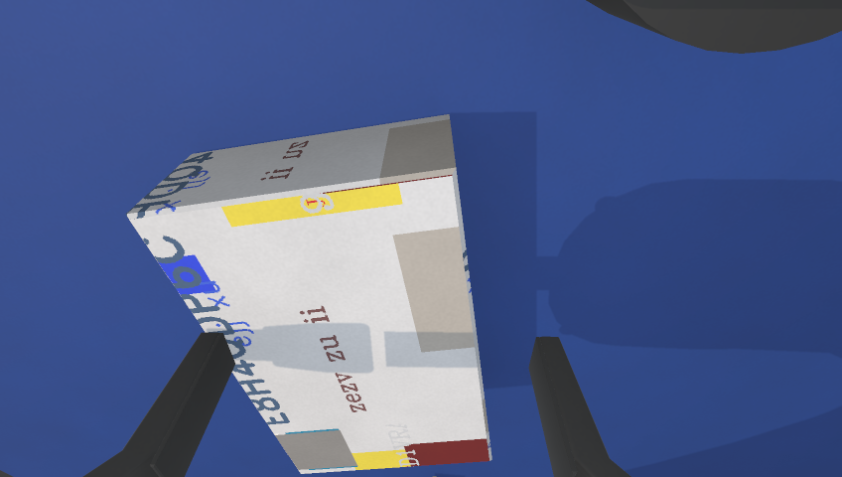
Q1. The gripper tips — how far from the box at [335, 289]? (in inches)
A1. 0.8 inches

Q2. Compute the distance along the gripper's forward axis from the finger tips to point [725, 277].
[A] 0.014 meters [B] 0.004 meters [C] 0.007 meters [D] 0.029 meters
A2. D

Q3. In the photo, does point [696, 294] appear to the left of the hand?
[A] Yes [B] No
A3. B

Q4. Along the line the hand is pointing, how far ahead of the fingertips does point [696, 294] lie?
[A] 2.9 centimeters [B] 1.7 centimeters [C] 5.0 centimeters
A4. A

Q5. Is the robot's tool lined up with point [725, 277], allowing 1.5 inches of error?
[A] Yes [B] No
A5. B

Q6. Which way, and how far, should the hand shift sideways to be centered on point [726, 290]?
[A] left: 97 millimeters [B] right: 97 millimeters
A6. B

